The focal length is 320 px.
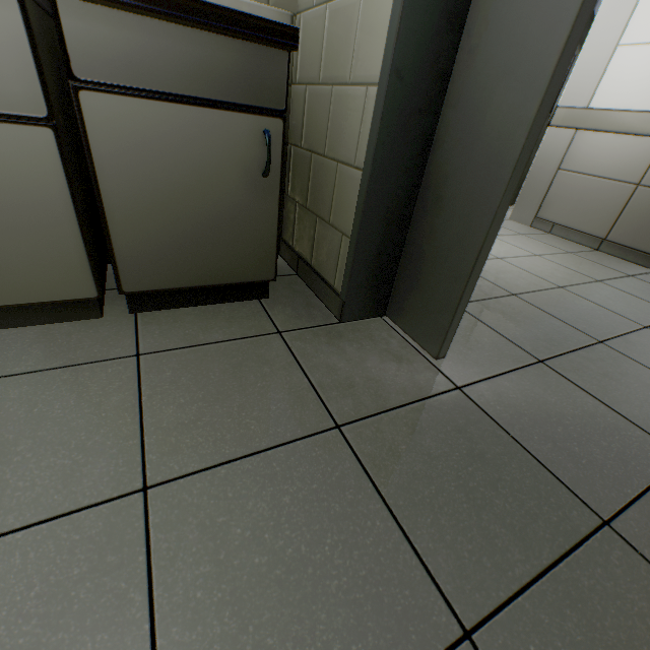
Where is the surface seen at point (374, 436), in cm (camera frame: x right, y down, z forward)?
(14, 32, 94)

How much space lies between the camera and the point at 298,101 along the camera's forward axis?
154 centimetres

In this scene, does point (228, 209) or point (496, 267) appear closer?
point (228, 209)

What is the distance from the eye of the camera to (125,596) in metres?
0.57

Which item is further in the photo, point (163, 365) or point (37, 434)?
point (163, 365)

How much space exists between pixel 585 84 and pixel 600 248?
1.55 m

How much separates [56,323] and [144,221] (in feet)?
1.65

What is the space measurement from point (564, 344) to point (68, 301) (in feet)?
6.78

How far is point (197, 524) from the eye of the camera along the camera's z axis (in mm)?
687

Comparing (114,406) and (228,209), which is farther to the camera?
(228,209)

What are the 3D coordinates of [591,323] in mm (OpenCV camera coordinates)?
(1461, -8, 1781)

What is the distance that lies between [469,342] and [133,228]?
1.39m

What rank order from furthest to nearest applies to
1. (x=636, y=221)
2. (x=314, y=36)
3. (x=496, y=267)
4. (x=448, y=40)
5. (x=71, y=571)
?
(x=636, y=221), (x=496, y=267), (x=314, y=36), (x=448, y=40), (x=71, y=571)

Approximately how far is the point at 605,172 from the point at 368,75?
3277 millimetres

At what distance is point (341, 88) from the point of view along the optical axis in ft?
3.98

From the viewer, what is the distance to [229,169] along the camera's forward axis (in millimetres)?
1124

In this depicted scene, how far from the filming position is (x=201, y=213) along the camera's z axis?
3.81 feet

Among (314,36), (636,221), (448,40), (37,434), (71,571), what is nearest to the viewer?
(71,571)

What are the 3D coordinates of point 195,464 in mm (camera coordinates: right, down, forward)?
(-318, 342, 797)

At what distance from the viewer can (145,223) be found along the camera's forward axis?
1.10m

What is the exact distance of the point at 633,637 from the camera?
0.62 m

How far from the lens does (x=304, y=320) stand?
1.41m

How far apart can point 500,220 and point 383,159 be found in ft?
1.42
